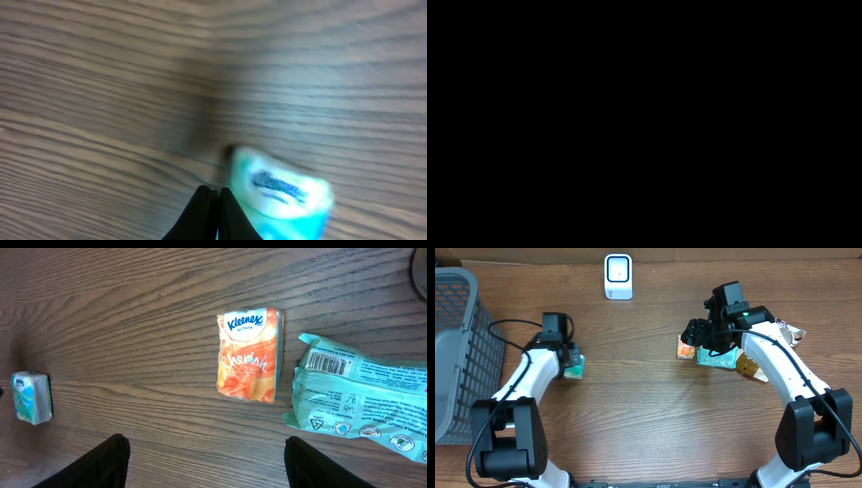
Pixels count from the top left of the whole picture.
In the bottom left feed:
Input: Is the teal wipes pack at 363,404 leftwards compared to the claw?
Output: No
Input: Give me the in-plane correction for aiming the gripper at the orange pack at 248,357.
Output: Right 3.0 centimeters / up 0.5 centimeters
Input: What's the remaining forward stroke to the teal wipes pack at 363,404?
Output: Around 5.6 centimeters
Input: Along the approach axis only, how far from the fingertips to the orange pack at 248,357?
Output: Around 9.2 centimeters
